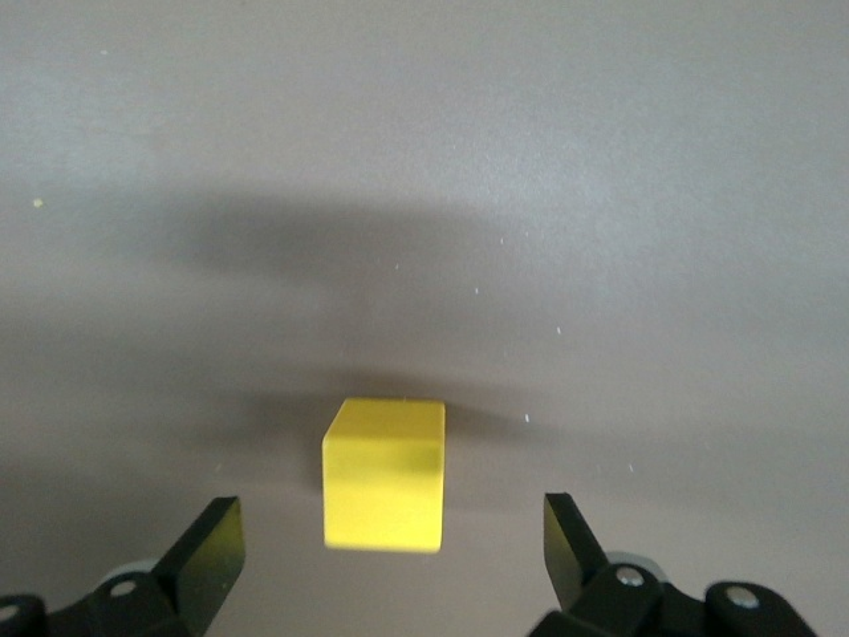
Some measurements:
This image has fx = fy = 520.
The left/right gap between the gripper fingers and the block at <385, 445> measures 0.6cm to the left.
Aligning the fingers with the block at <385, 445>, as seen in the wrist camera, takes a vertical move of 0.5cm up.
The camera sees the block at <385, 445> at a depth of 20.6cm.
